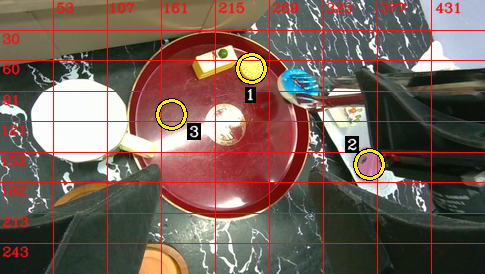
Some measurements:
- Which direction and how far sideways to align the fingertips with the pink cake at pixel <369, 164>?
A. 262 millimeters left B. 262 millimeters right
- B
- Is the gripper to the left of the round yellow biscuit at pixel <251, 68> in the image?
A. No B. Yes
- B
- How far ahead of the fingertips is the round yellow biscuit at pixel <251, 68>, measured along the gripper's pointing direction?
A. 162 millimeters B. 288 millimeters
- B
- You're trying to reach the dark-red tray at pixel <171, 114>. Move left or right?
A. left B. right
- A
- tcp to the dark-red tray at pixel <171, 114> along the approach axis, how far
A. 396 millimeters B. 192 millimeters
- B
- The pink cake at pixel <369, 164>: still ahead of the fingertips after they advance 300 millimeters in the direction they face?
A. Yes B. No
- B
